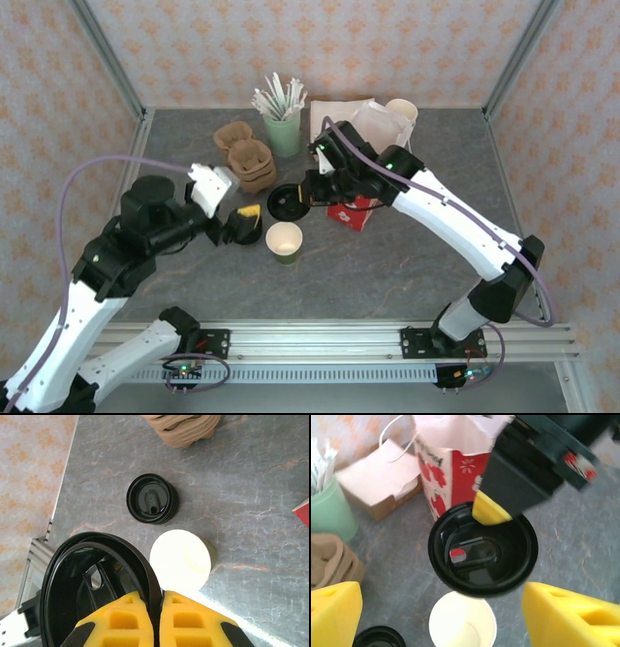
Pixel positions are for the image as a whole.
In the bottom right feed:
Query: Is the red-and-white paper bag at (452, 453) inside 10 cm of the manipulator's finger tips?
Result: No
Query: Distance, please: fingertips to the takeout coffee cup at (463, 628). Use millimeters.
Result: 346 mm
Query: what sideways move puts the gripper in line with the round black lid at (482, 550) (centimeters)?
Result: Right: 3.6 cm
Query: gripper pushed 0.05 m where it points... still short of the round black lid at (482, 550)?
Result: Yes
